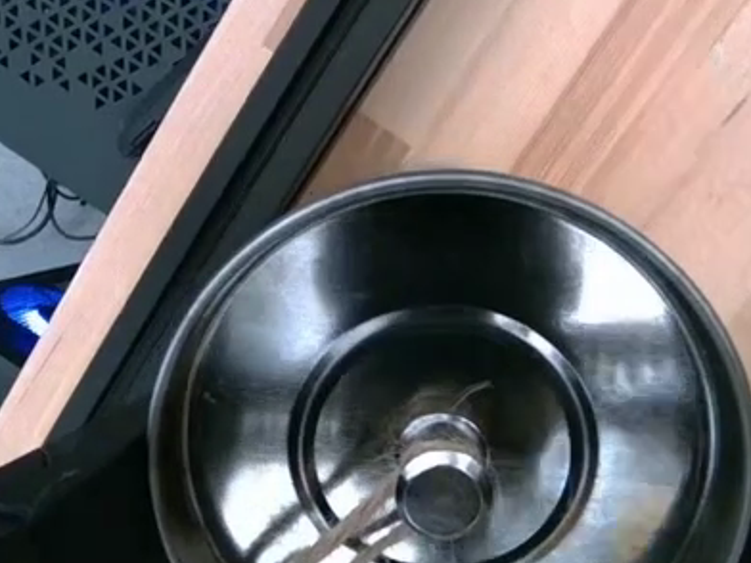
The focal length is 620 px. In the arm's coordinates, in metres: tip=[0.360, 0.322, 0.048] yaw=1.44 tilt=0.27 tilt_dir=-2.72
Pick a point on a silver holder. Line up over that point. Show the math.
Silver holder: pixel (443, 496)
Spot straight below the gripper: (434, 404)
Offset right in the image ~ 0.003 m
Offset up in the image ~ -0.002 m
Image right, in the arm's axes = (cos(yaw), sin(yaw)) = (cos(1.44), sin(1.44)) = (0.130, 0.991)
Image up, in the arm's axes = (-sin(yaw), cos(yaw)) = (-0.991, 0.130)
Move = offset right * image right + offset up * image up = 0.003 * (0.130, 0.991) + (-0.002) * (-0.991, 0.130) = (0.002, 0.003) m
Target = tip + move = (0.360, 0.322) + (0.002, 0.003) = (0.362, 0.325) m
Distance to move = sqrt(0.002**2 + 0.003**2) = 0.004 m
Lined up before moving (within 0.02 m)? 0.004 < 0.02, so yes
